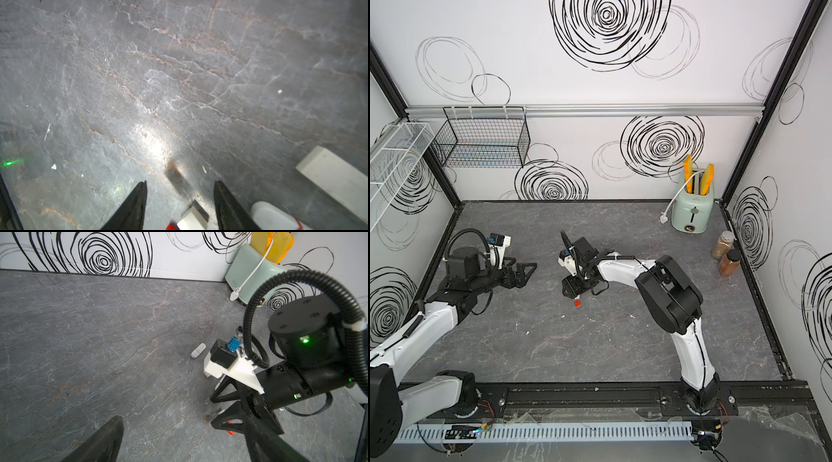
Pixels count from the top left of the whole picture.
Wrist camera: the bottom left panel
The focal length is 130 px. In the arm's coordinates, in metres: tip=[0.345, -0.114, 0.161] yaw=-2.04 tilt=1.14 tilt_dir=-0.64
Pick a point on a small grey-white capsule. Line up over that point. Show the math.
Small grey-white capsule: pixel (198, 350)
Going straight down, the gripper lands at: (150, 438)
Gap right in the picture ≈ 0.097 m
Gap up in the picture ≈ 0.183 m
Picture right, in the arm's axes = (cos(yaw), sin(yaw)) = (cos(-2.04), sin(-2.04)) = (-0.452, -0.892)
Picture up, in the arm's axes = (-sin(yaw), cos(yaw)) = (0.892, -0.452)
Move = gap right · picture right + gap up · picture up = 0.097 · (-0.452, -0.892) + 0.183 · (0.892, -0.452) = (0.119, -0.169) m
New position = tip + move = (0.345, -0.114) + (0.119, -0.169) = (0.464, -0.283) m
Length of the move = √(0.119² + (-0.169)²) = 0.207 m
Lined up already (within 0.02 m)? 0.207 ≥ 0.02, so no
